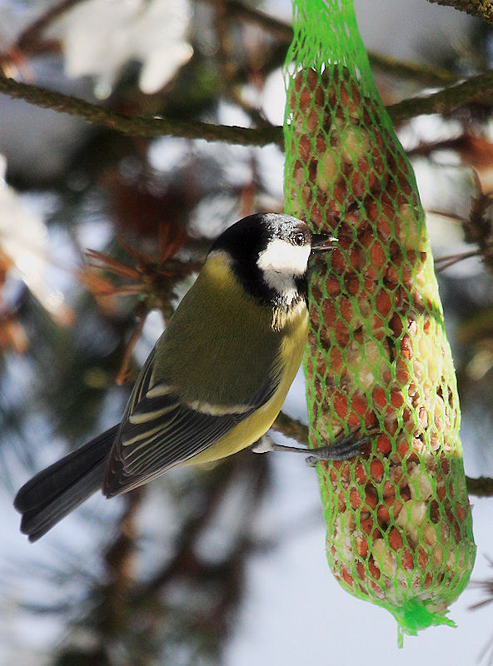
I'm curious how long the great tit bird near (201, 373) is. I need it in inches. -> 5.2 in
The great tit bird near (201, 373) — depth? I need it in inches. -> 14.2 in
